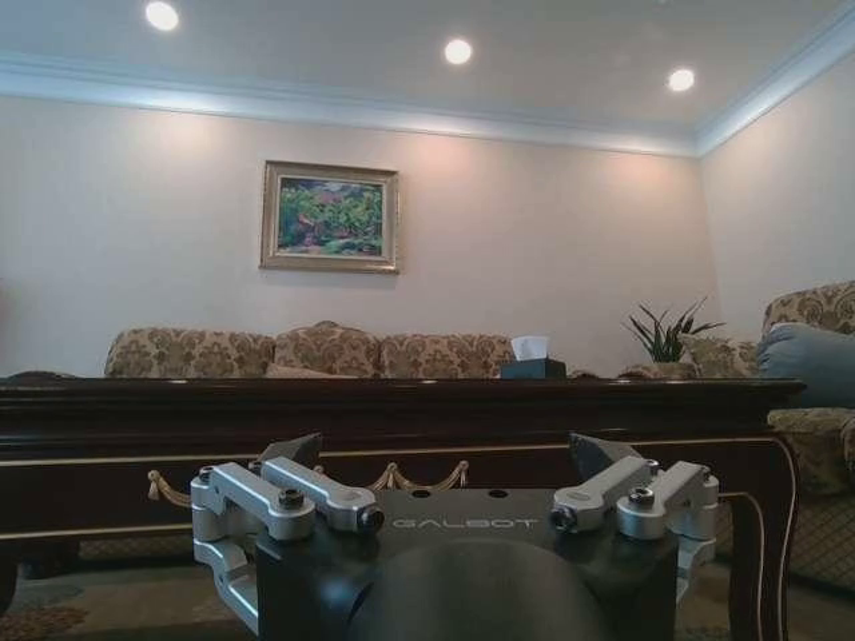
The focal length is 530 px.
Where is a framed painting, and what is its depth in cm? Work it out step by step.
Position in the image: (329, 217)
Edges: (263, 214), (398, 220)
Apparent span = √((398 - 263)² + (220 - 214)²) = 135 px
Physical span ≈ 78.5 cm
Distance = focal length · physical span / apparent span = 530 · 78.5 / 135 = 308.2 cm
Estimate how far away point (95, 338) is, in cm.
269.9
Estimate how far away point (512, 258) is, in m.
3.265
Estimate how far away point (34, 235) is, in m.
2.745
